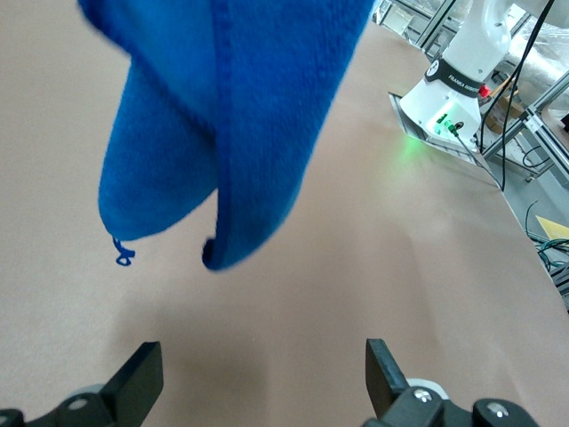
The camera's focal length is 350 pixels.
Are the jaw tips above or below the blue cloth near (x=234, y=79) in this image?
below
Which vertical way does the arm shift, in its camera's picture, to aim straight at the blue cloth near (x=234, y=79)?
up
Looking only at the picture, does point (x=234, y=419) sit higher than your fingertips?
no
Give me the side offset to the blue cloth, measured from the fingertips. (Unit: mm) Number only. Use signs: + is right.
-8
